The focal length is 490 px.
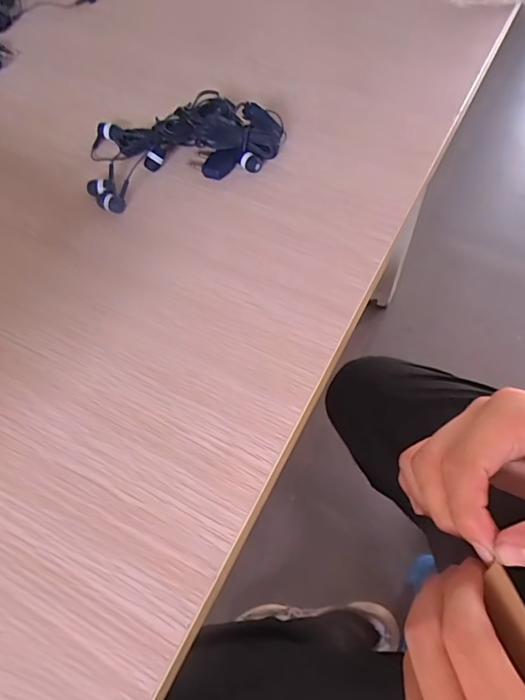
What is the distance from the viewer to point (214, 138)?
0.347 meters

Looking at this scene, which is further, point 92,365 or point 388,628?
point 388,628

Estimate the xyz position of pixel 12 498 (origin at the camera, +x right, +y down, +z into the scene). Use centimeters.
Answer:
(-12.2, 7.3, 23.9)

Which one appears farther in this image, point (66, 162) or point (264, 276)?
point (66, 162)

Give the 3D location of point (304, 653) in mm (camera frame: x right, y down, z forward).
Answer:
(39, 285, 458)

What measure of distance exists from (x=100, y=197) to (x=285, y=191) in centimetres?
12.8

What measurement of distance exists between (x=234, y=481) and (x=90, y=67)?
0.387 metres

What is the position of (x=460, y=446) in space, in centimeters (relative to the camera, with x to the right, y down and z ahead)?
(9.1, 4.4, 22.6)

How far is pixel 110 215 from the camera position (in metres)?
0.331

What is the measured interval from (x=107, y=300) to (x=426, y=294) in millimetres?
999

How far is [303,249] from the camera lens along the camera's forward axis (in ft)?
1.030

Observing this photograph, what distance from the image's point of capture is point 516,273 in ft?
3.834

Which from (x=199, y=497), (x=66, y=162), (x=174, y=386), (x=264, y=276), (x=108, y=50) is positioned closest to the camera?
(x=199, y=497)

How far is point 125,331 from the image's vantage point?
0.944 feet

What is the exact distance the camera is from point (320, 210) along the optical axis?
1.077 feet

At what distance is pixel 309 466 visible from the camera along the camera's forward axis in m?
0.973

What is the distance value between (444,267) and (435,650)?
109.2 cm

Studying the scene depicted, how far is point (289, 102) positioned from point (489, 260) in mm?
943

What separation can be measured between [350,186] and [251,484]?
213mm

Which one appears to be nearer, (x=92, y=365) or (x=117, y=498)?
(x=117, y=498)

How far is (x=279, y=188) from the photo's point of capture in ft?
1.116

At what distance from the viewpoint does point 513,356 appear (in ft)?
3.790

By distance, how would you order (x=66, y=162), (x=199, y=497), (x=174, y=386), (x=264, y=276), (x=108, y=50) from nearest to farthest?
(x=199, y=497), (x=174, y=386), (x=264, y=276), (x=66, y=162), (x=108, y=50)
